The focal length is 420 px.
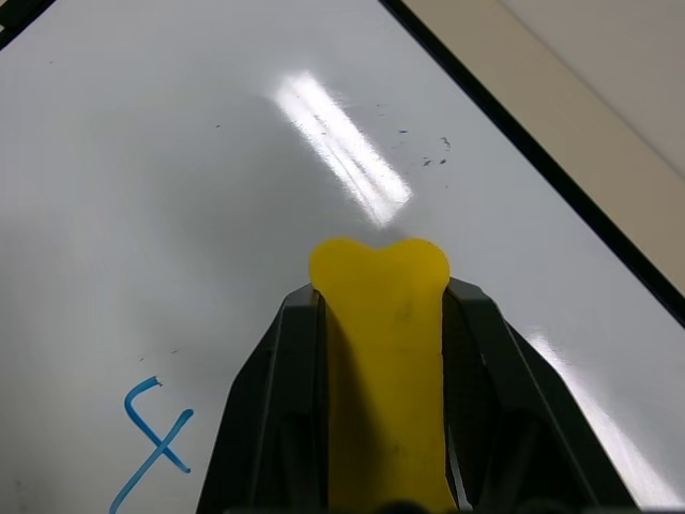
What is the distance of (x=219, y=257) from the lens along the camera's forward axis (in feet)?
0.417

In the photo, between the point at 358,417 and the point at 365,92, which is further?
the point at 365,92

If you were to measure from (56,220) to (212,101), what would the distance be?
6.5cm

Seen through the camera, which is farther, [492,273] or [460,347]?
[492,273]

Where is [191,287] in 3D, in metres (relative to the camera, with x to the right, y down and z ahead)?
(-0.044, 0.009, 0.127)

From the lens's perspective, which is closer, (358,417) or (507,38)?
(358,417)

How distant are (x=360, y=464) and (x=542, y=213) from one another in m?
0.082

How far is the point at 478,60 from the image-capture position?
127 millimetres

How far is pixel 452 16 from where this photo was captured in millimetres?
130

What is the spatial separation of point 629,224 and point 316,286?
0.292 feet

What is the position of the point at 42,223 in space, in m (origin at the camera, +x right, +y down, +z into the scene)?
(-0.097, -0.011, 0.138)

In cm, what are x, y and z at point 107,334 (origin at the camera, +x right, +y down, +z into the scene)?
(-7.1, 2.4, 13.0)

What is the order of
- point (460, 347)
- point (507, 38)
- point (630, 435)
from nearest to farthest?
point (460, 347)
point (630, 435)
point (507, 38)

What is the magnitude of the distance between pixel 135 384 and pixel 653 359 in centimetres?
14.3

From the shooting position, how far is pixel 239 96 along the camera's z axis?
134 millimetres

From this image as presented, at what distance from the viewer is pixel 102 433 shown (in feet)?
0.414

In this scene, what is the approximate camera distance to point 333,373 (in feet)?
0.278

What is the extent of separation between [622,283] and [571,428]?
0.221 ft

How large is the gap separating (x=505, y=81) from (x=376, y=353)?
93 mm

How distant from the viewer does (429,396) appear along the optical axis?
8.3 cm

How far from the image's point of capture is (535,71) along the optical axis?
0.125m

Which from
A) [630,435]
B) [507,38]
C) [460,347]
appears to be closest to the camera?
[460,347]

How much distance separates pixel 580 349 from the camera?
10.9 centimetres
